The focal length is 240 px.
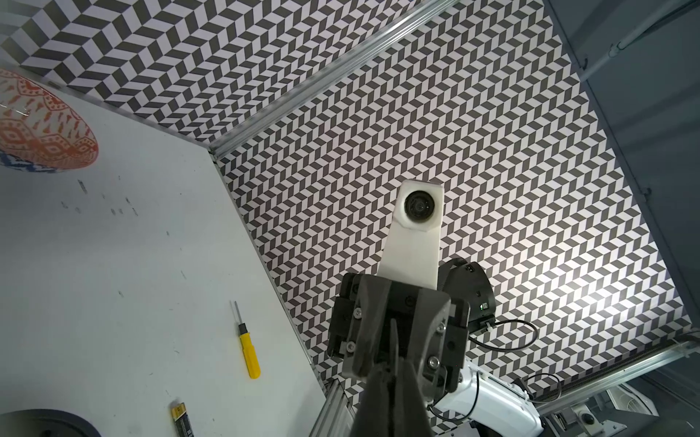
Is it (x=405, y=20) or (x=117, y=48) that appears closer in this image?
(x=117, y=48)

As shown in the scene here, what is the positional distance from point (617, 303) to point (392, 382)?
0.86m

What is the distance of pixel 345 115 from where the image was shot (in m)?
0.69

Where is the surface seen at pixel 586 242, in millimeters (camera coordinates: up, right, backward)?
(-23, 569, -638)

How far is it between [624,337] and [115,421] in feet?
3.38

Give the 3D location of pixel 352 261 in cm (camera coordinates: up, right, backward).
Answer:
(-7.9, -4.5, -70.8)

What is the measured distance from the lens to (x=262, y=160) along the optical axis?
72.2 centimetres

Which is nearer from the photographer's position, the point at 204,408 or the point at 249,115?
the point at 204,408

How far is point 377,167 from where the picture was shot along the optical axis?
68.9 centimetres

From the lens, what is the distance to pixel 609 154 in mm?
631

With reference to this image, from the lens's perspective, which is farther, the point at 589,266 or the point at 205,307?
the point at 589,266

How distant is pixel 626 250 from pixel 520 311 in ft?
1.00

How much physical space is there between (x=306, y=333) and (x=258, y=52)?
68.1 centimetres

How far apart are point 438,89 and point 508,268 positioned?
1.610 ft

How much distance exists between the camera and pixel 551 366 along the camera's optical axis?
0.66 metres

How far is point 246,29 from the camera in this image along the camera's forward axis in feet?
1.59

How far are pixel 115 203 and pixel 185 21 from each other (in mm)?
311

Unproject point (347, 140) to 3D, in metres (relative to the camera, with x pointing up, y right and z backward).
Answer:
(0.246, -0.057, -0.696)

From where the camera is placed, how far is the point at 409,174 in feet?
2.23

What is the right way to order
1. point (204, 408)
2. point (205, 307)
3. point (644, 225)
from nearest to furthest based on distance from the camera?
point (204, 408), point (205, 307), point (644, 225)

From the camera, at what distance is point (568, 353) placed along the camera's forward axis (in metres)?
0.65

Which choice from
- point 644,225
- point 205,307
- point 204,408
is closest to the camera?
point 204,408

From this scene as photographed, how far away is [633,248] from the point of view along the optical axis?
24.78 inches
